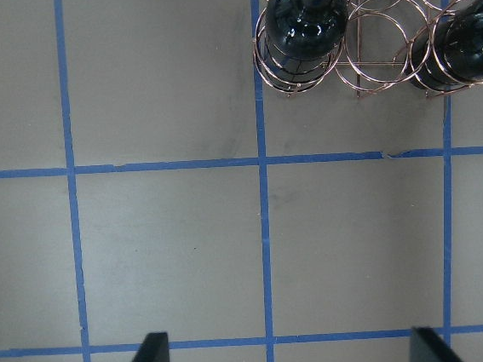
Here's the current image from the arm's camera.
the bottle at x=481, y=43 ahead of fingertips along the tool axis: 19 centimetres
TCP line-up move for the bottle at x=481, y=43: 18 centimetres to the right and 17 centimetres up
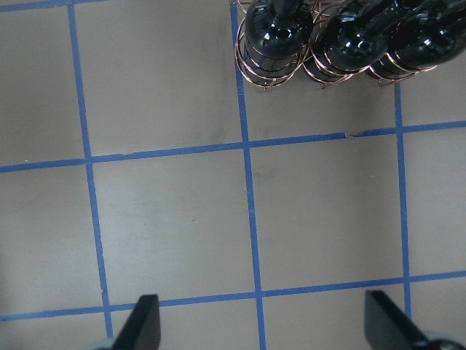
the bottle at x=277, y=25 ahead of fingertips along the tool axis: 18 centimetres
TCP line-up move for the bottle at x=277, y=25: 3 centimetres to the right and 19 centimetres up
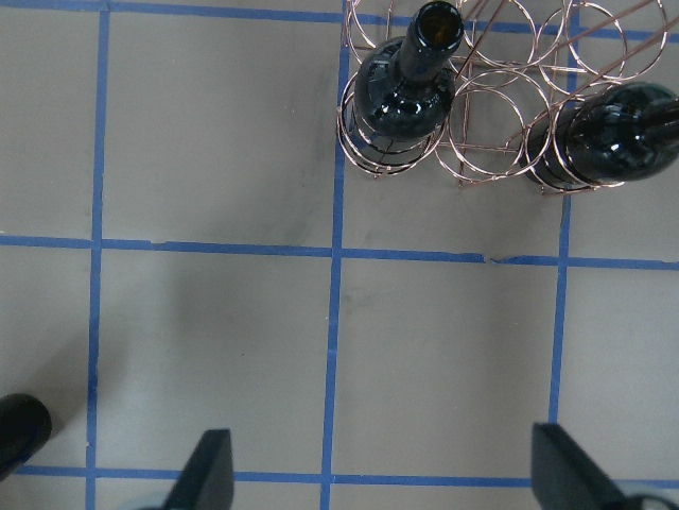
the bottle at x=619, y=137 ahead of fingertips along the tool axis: 20 centimetres
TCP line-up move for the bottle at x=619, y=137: 18 centimetres to the right and 12 centimetres up
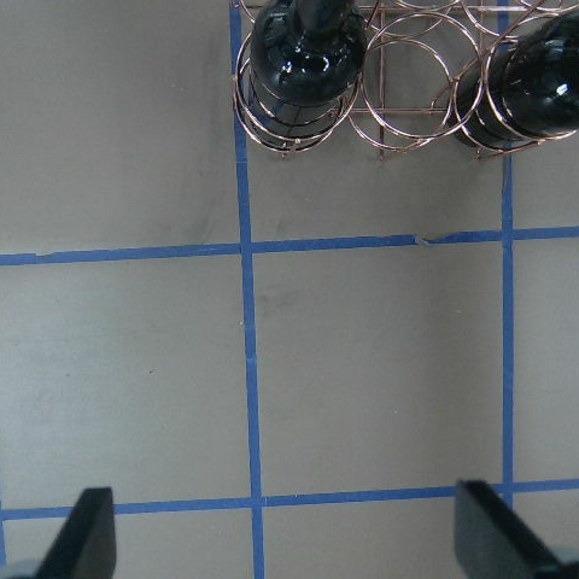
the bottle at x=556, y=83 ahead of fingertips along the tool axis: 19 centimetres
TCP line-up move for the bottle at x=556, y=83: 18 centimetres to the right and 17 centimetres up
